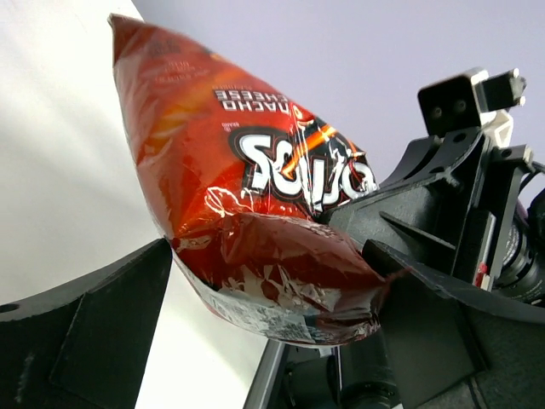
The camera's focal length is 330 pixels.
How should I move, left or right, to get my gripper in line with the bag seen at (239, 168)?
left
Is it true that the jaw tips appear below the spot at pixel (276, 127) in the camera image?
yes
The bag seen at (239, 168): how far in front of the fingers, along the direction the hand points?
0.014m
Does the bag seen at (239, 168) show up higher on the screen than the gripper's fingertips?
yes
